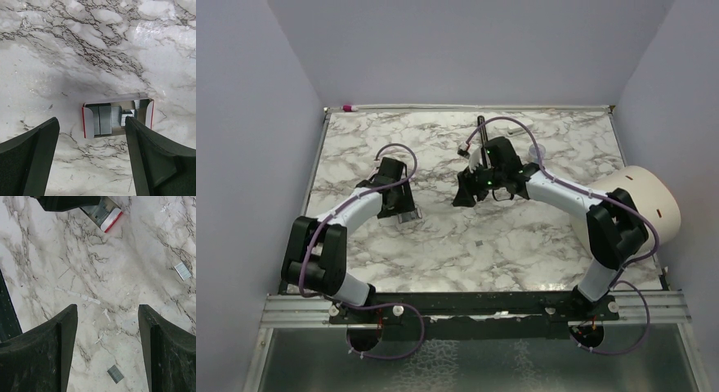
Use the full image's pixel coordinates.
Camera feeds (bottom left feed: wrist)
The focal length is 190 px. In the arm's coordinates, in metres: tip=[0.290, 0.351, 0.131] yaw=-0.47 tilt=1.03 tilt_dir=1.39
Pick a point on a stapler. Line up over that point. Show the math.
Stapler: at (107, 216)
Going straight down, the gripper lands at: (147, 304)
Gap right in the picture ≈ -0.052 m
Gap up in the picture ≈ 0.126 m
Picture right, in the arm's axes = (cos(yaw), sin(yaw)) = (cos(-0.47), sin(-0.47)) = (0.892, -0.453)
Picture up, in the arm's axes = (-sin(yaw), cos(yaw)) = (0.453, 0.892)
Move = gap right × picture right + gap up × picture up = -0.052 × (0.892, -0.453) + 0.126 × (0.453, 0.892) = (0.011, 0.136) m
Goal = tip + move = (0.290, 0.351) + (0.011, 0.136) = (0.301, 0.487) m
Length of the move = √(0.011² + 0.136²) = 0.136 m
Already lined up (within 0.02 m)? 0.136 ≥ 0.02, so no
